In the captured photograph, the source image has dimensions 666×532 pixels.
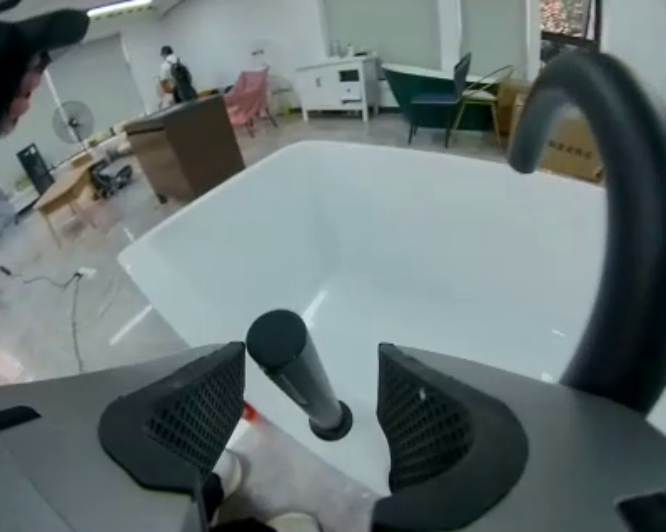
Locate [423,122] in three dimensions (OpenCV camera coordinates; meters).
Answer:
(1.013, -1.506, 2.390)

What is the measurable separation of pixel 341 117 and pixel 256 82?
52.20 inches

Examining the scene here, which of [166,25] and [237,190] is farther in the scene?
[166,25]

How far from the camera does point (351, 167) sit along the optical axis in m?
0.823

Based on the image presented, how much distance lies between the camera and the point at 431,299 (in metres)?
0.863

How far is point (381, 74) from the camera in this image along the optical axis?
278.9cm

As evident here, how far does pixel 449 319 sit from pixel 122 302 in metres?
1.567

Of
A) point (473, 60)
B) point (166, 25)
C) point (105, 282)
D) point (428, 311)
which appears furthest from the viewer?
point (166, 25)

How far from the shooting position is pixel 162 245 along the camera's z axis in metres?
0.538

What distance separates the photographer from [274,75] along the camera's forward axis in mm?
3337

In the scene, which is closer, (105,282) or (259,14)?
(105,282)

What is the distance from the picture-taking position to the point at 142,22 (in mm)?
2794

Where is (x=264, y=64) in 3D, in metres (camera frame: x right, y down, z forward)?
(-1.081, -3.327, 3.240)

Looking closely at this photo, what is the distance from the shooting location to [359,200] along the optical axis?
873 mm

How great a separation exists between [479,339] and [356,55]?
322.0 cm

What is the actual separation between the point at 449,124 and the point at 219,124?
195.8cm

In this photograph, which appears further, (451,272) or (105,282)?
(105,282)

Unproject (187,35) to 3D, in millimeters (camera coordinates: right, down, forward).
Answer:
(-2847, -4541, 3222)

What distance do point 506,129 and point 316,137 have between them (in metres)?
2.039

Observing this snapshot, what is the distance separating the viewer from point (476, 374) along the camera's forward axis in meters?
0.074

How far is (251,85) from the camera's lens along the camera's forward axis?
2.833 metres

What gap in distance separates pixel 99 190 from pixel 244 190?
2.985 m

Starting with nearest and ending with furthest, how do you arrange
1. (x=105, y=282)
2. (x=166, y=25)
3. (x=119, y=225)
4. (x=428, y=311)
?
(x=428, y=311) < (x=105, y=282) < (x=119, y=225) < (x=166, y=25)
